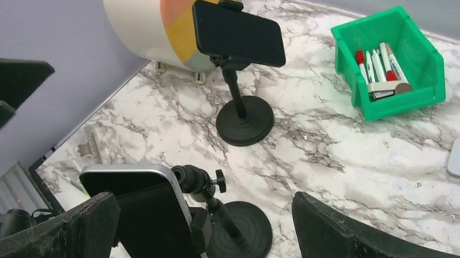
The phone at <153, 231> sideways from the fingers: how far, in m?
left 0.041 meters

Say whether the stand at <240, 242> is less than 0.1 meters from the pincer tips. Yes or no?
no

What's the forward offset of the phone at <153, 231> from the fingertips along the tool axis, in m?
about 0.026 meters

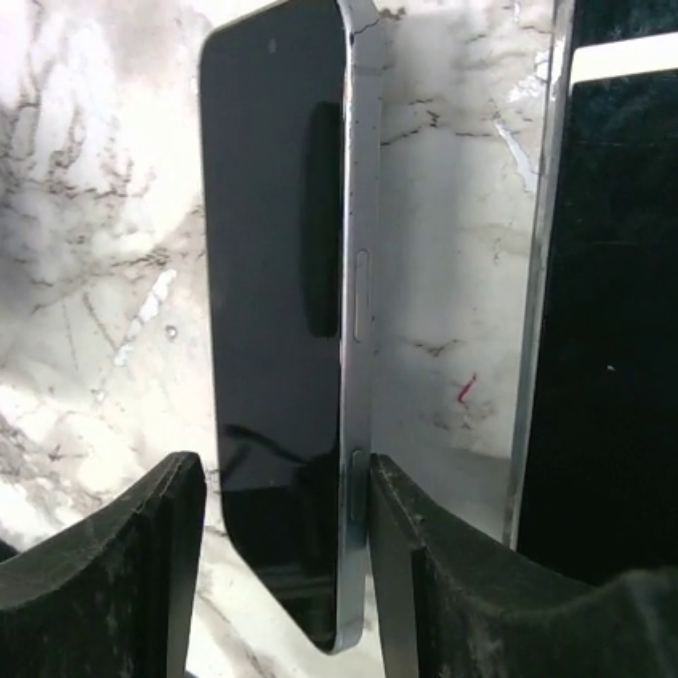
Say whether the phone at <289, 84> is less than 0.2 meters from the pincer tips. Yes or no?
yes

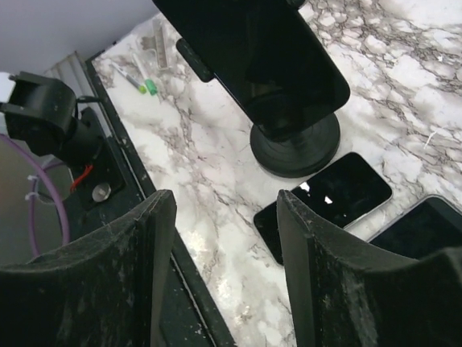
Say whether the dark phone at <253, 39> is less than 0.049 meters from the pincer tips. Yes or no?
no

